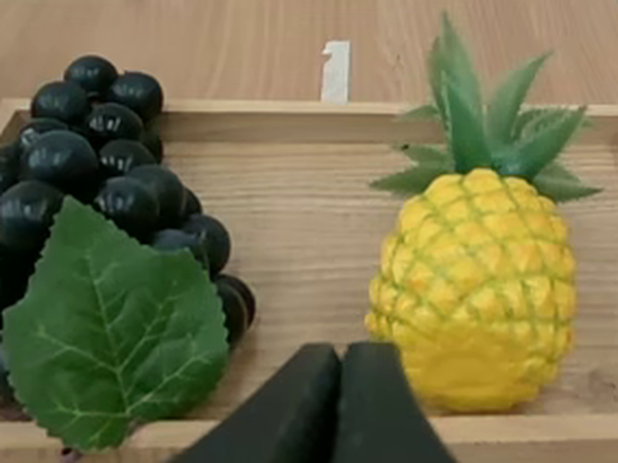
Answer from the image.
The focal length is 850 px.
Distance from camera: which is greater, the green leaf at (116, 324) or the point at (573, 234)? -> The point at (573, 234)
Distance from camera: which is greater, the pineapple at (472, 282) or the point at (132, 81)? -> The point at (132, 81)
Distance from camera: which is greater, the point at (234, 381) or the point at (335, 99)? -> The point at (335, 99)
Distance from camera: which is greater, the point at (79, 158) or the point at (557, 44)? -> The point at (557, 44)
Can you tell how far the point at (577, 66) is from the camera? -> 40 centimetres
Q: distance between the green leaf at (116, 324) and the pineapple at (472, 282)? -> 9 centimetres
How far are the point at (132, 81) and the point at (234, 381) from each other? -> 13 centimetres
